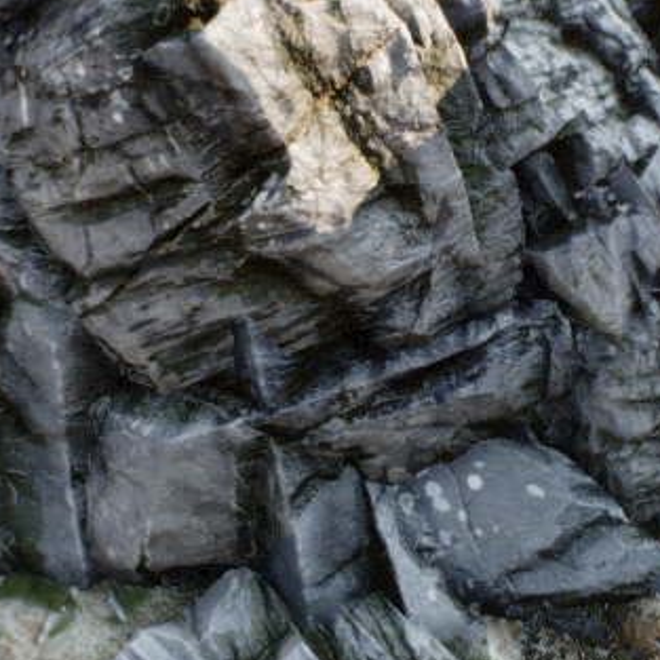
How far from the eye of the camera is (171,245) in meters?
6.94

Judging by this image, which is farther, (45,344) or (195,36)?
(45,344)

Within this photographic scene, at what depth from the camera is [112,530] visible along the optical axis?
8603 mm

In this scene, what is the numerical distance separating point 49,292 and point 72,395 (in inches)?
47.9

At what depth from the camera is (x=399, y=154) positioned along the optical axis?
6817 mm

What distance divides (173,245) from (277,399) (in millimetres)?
2065

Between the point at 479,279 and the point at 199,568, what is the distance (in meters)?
5.21

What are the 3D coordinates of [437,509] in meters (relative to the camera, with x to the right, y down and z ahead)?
(1.41, 2.29, 8.48)

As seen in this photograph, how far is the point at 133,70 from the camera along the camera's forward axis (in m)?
6.15

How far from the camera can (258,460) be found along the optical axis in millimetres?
8035

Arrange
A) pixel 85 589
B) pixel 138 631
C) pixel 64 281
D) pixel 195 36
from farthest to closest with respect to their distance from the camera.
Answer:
pixel 85 589
pixel 138 631
pixel 64 281
pixel 195 36

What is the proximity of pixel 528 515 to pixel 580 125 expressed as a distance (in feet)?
15.5

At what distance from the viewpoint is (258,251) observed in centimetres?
701

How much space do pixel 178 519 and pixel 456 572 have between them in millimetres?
3471

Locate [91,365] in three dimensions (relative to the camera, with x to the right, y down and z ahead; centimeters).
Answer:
(-258, 40, 793)

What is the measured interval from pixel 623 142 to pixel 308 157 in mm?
3639

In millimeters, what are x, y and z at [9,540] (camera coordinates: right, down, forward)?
(-4059, 2739, 9369)

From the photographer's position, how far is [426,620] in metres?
8.08

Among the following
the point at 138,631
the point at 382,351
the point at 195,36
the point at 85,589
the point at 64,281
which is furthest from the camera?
the point at 85,589

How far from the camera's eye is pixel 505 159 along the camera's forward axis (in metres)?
7.12

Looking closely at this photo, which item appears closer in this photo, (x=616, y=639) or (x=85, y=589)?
(x=616, y=639)

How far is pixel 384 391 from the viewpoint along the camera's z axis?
7858 mm

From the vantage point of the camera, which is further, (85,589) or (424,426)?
(85,589)
